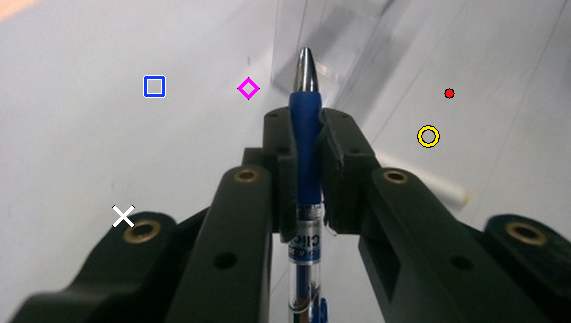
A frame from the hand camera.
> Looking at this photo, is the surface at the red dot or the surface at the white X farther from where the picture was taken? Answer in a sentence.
It's the surface at the red dot.
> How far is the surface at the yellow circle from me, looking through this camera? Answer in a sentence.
The camera is 23.9 centimetres from the surface at the yellow circle.
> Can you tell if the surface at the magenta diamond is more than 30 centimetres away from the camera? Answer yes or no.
No
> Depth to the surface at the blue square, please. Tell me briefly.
Depth: 22.9 centimetres.
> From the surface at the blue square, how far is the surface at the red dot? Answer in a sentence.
I get 25.2 centimetres.
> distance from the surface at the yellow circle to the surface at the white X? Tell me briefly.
Looks like 23.5 centimetres.
